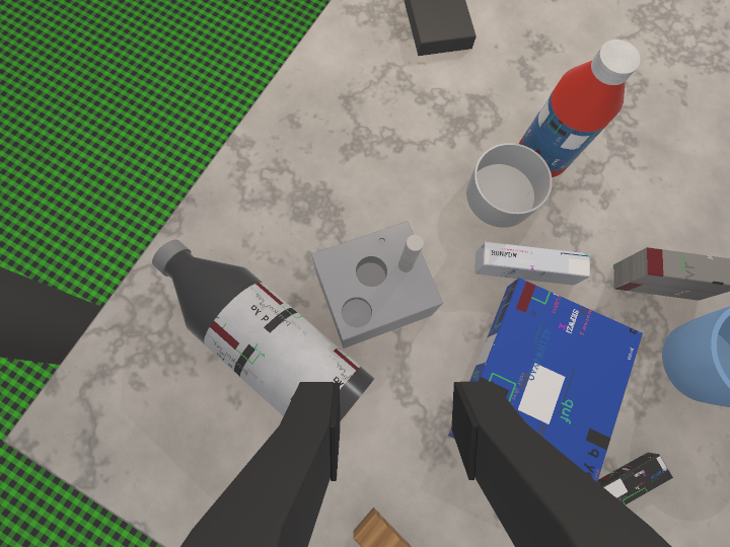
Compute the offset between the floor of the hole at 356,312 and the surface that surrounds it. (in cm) 0.9 cm
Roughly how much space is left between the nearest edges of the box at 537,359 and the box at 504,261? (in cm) 0.8 cm
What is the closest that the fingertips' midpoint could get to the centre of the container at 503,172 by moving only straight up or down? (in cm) 24.2 cm
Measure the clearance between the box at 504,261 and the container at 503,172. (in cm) 2.7 cm
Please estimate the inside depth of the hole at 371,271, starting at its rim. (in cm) 1.9 cm
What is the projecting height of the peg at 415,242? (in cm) 5.6 cm
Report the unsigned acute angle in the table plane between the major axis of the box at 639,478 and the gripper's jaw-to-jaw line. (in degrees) 25 degrees
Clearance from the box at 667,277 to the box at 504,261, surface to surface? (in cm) 3.8 cm
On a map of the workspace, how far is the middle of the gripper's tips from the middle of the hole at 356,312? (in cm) 7.1 cm
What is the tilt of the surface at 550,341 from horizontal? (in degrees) 0 degrees
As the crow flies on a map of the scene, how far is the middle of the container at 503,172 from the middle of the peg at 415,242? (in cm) 13.7 cm
